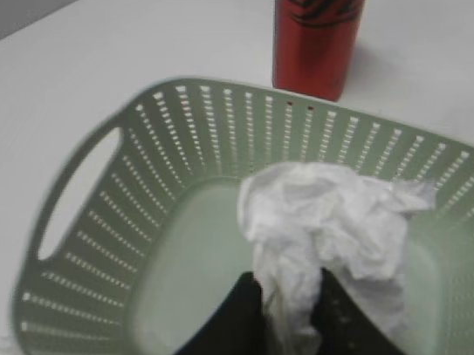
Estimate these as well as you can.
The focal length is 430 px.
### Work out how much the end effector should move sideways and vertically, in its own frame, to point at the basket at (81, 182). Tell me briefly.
Move the gripper 132 millimetres left and 25 millimetres down.

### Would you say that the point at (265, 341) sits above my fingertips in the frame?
No.

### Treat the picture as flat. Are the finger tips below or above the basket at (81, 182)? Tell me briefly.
The finger tips appear below the basket at (81, 182) in the picture.

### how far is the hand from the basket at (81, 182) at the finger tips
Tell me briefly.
It measures 212 millimetres.

